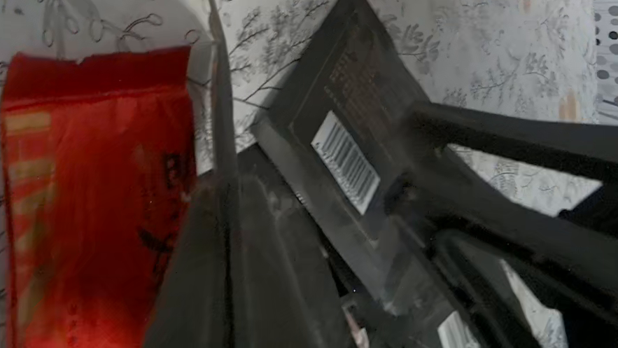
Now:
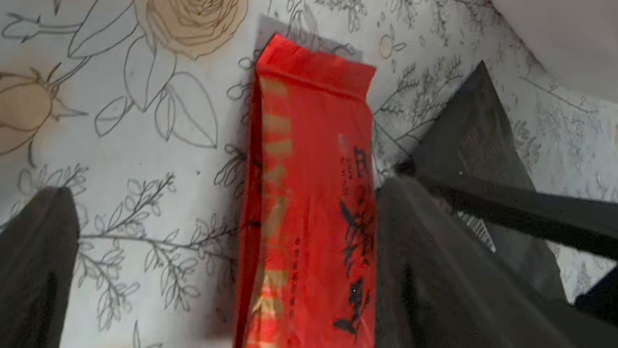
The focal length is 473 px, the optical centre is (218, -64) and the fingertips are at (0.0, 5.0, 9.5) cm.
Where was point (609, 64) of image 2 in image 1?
out of view
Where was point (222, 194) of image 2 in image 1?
out of view
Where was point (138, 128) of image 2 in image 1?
out of view
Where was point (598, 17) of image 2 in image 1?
out of view
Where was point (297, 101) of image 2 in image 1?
[66, 126]
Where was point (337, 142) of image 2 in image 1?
[134, 157]
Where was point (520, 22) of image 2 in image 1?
out of view
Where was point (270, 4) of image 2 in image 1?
[4, 1]
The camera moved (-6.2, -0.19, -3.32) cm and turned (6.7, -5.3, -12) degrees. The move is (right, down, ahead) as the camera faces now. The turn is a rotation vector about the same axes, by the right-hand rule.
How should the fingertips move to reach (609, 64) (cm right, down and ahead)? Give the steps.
Same point in image 1: out of view, so can't triangulate
Depth ≈ 22.8 cm
Right of the camera ≈ 18.8 cm
Down from the camera ≈ 5.8 cm
From the fingertips = (right, down, depth) - fingertips = (18.8, 5.8, 22.8) - (0.0, 5.0, 9.5) = (18.8, 0.8, 13.3) cm
Between the fingers? no
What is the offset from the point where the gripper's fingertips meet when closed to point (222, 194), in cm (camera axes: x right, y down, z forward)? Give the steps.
Same point in image 1: out of view, so can't triangulate
Depth ≈ 13.8 cm
Right of the camera ≈ 0.1 cm
Down from the camera ≈ 7.0 cm
From the fingertips = (right, down, depth) - fingertips = (0.1, 7.0, 13.8) - (0.0, 5.0, 9.5) = (0.1, 2.0, 4.3) cm
Between the fingers? no
